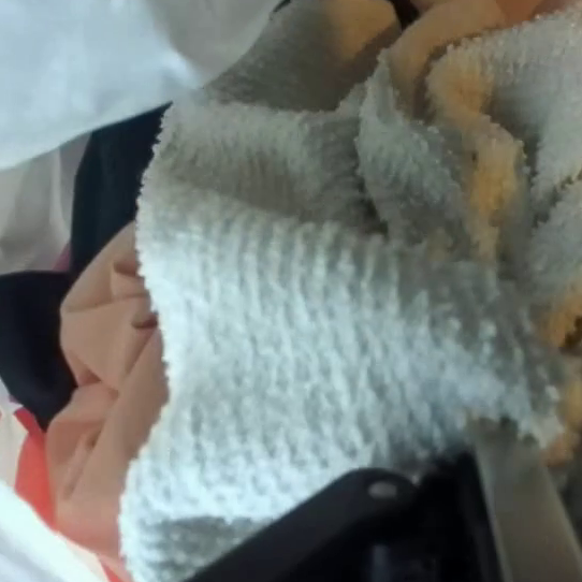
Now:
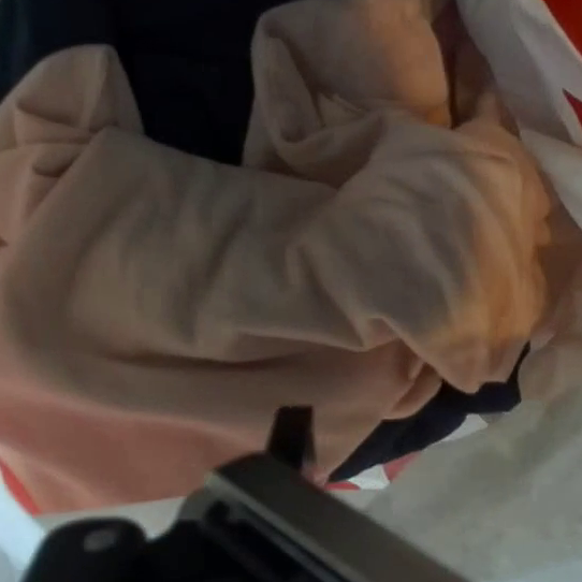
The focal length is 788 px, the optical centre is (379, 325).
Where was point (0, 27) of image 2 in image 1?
[84, 188]
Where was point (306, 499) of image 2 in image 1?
on the gripper
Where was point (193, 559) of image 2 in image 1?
on the gripper
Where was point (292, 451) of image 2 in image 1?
on the gripper
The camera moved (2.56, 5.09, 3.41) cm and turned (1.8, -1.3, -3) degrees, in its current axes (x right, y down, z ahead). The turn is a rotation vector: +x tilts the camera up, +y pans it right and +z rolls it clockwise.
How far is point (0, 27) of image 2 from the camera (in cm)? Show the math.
Same point in image 1: (84, 188)
Lens distortion: small
Corrected for the turn = (84, 188) rotated by (-1.8, 1.3, 3) degrees = (112, 200)
Shift in y = 200 - 27 = 173 px
Pixels from centre = 200 - 325 = -125 px
Depth = (focal length * move down - pixels from centre * move ahead) / shift = (788 * 5.09 - (-125) * 3.41) / 173 = (4010.92 - (-426.25)) / 173 = 4437.17 / 173 = 25.6 cm
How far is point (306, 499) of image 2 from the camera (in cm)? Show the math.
Same point in image 1: it moves with the camera, so can't triangulate
Estimated depth: about 10.6 cm
